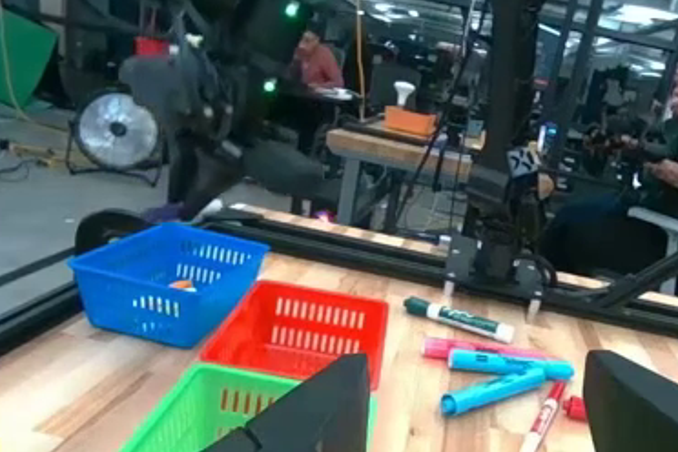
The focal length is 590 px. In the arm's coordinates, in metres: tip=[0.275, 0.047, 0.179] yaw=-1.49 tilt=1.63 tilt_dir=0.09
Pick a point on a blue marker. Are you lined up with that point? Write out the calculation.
Blue marker: pixel (487, 392)
Where the gripper would land if it went straight down: below the picture
Gap right in the picture: about 0.062 m
Gap up in the picture: about 0.338 m
Picture right, in the arm's axes = (cos(yaw), sin(yaw)) = (cos(-1.49), sin(-1.49)) = (0.081, -0.997)
Picture up, in the arm's axes = (-sin(yaw), cos(yaw)) = (0.997, 0.081)
Move = gap right * picture right + gap up * picture up = 0.062 * (0.081, -0.997) + 0.338 * (0.997, 0.081) = (0.342, -0.034) m
Target = tip + move = (0.275, 0.047) + (0.342, -0.034) = (0.617, 0.013) m
Distance to move = sqrt(0.342^2 + (-0.034)^2) = 0.344 m
Lined up (within 0.02 m)? 0.344 >= 0.02, so no
